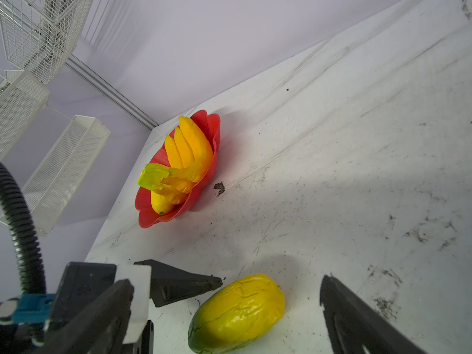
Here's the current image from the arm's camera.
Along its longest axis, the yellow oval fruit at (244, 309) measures 10.6 cm.
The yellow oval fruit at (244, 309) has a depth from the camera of 17.6 cm.
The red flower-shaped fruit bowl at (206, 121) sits 42.4 cm from the camera.
